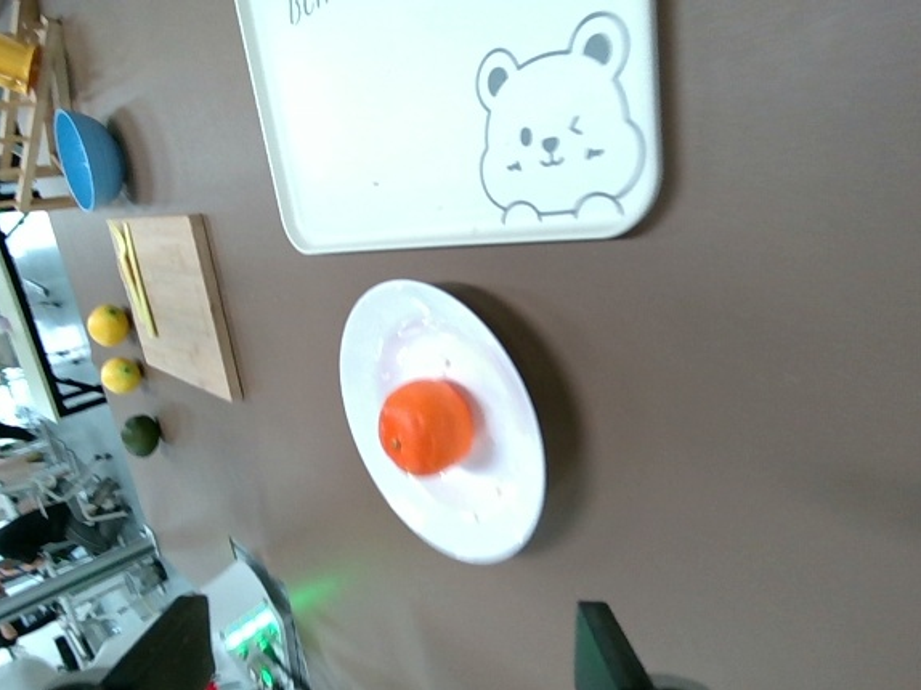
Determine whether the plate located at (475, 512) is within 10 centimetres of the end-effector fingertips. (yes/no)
No
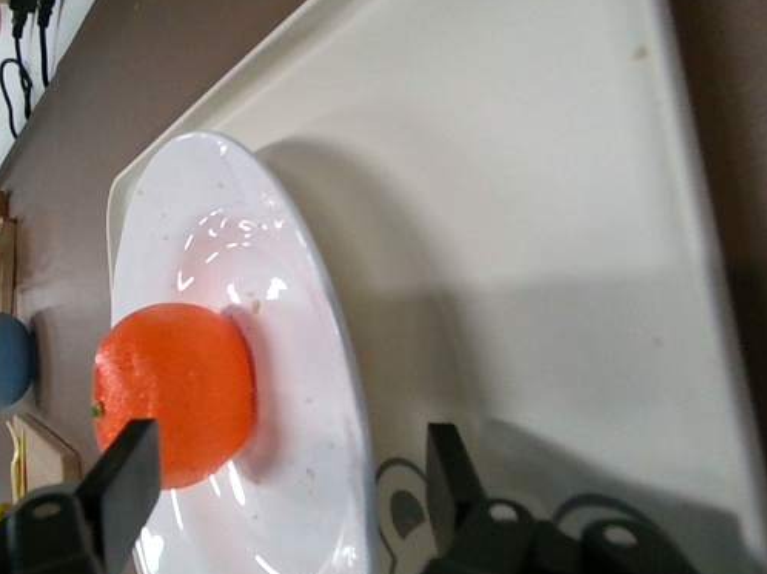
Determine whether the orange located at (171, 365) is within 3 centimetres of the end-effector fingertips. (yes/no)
No
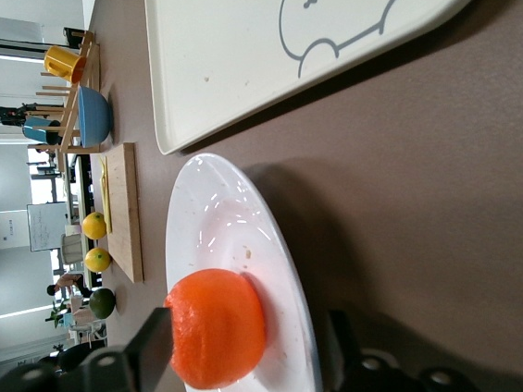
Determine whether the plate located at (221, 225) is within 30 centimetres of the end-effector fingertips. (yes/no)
Yes
